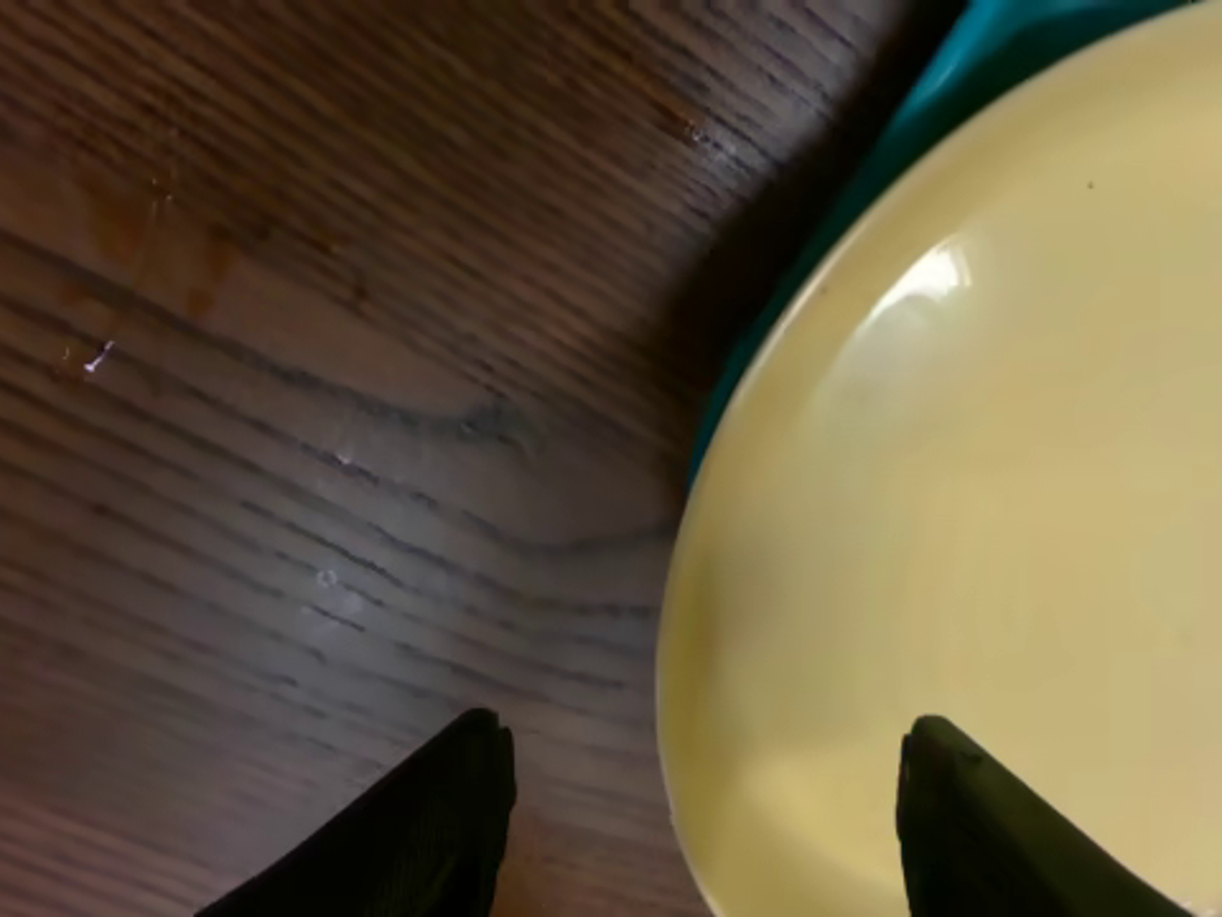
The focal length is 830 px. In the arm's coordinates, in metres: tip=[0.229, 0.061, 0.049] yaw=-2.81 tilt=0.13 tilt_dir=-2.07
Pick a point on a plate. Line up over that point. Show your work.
Plate: at (1129, 383)
Going straight down, the gripper lands at: (670, 532)
Offset right in the image: about 0.075 m
Offset up in the image: about 0.029 m
Image right, in the arm's axes = (cos(yaw), sin(yaw)) = (cos(-2.81), sin(-2.81)) = (-0.946, -0.326)
Image up, in the arm's axes = (-sin(yaw), cos(yaw)) = (0.326, -0.946)
Move = offset right * image right + offset up * image up = 0.075 * (-0.946, -0.326) + 0.029 * (0.326, -0.946) = (-0.061, -0.052) m
Target = tip + move = (0.229, 0.061) + (-0.061, -0.052) = (0.168, 0.009) m
Distance to move = sqrt((-0.061)^2 + (-0.052)^2) = 0.080 m
Lined up already (within 0.02 m)? 0.080 >= 0.02, so no
